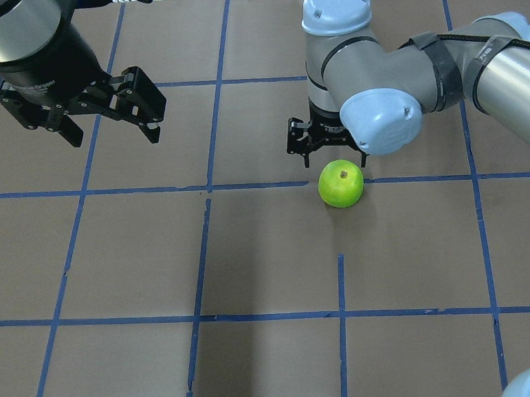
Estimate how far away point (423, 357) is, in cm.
75.0
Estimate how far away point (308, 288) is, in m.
0.80
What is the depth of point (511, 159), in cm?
88.6
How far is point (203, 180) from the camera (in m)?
0.90
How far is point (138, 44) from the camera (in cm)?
104.4
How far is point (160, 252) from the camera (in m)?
0.85
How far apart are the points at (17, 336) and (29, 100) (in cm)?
50.3
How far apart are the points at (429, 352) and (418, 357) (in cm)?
1.9
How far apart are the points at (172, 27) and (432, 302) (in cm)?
79.7
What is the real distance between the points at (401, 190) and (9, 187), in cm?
74.1
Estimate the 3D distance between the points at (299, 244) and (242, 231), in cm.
10.7
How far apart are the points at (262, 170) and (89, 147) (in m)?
0.35
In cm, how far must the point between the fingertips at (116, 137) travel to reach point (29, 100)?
9.1
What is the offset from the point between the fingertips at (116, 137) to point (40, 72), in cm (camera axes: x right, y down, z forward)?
0.5, -3.6, -15.3
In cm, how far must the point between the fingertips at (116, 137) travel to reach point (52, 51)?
16.2
